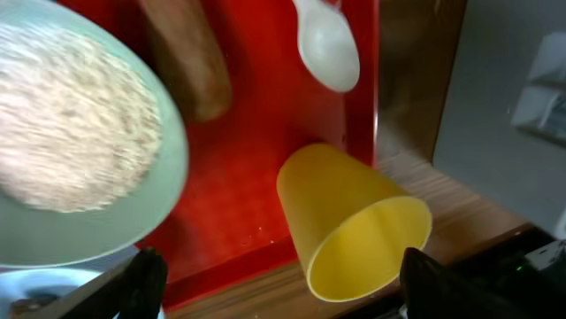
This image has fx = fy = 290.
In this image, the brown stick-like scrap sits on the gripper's left.
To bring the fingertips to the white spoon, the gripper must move 2.7 centimeters to the right, 5.8 centimeters up and 10.9 centimeters forward.
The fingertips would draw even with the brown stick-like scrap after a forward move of 6.5 centimeters.
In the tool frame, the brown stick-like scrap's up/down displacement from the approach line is 5.8 centimeters up.
